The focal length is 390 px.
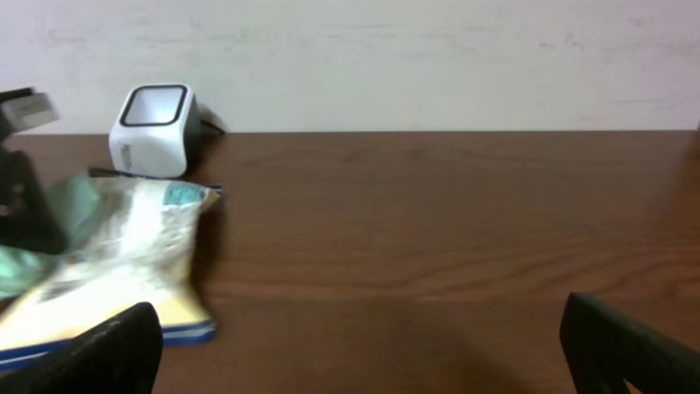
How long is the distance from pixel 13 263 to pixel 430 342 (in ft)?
1.016

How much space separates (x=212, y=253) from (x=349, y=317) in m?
0.151

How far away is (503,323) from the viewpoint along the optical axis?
0.973 feet

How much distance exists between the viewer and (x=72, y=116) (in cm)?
59.8

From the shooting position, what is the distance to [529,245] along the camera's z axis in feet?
1.225

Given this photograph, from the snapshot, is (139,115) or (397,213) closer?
(397,213)

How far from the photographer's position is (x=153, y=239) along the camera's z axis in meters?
0.332

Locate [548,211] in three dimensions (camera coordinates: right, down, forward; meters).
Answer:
(0.214, 0.016, 0.420)

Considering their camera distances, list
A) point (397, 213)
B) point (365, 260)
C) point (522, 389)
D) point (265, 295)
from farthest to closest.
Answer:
point (397, 213) > point (365, 260) > point (265, 295) > point (522, 389)

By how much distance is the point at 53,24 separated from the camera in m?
0.528

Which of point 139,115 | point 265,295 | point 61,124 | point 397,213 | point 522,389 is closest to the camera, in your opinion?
point 522,389

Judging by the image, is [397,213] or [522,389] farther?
[397,213]

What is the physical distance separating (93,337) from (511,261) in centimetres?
34.2

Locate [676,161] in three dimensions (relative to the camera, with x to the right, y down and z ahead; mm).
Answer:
(435, -47, 513)

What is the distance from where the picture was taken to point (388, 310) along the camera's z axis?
309mm

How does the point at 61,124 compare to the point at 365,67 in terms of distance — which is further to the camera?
the point at 61,124

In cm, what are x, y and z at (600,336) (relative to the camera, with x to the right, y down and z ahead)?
(5.2, 2.9, 8.0)

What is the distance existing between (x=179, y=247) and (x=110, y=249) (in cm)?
5.4

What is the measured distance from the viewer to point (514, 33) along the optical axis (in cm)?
53.4

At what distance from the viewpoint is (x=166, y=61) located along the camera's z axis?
55.4cm

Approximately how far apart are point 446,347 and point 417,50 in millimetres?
411

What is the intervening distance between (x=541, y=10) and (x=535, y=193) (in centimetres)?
25.9

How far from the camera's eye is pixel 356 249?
373 millimetres
